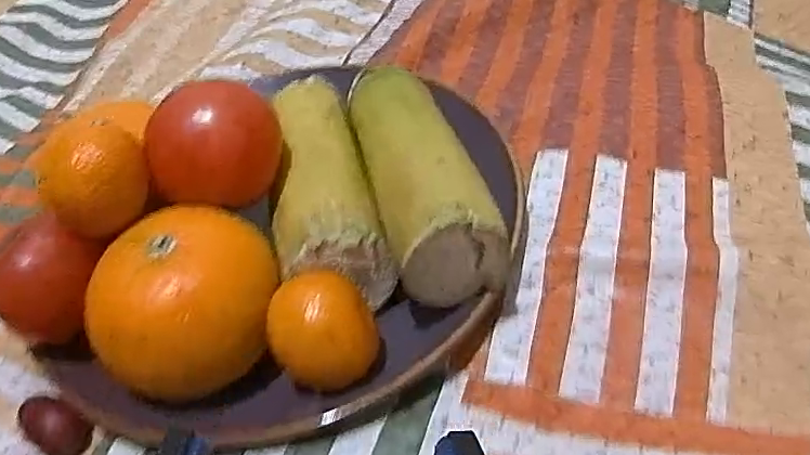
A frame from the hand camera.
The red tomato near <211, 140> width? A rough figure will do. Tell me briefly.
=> For the red tomato near <211, 140>, the width is 5 centimetres.
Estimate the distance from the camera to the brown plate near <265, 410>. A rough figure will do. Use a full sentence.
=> From where the picture was taken, the brown plate near <265, 410> is about 20 centimetres away.
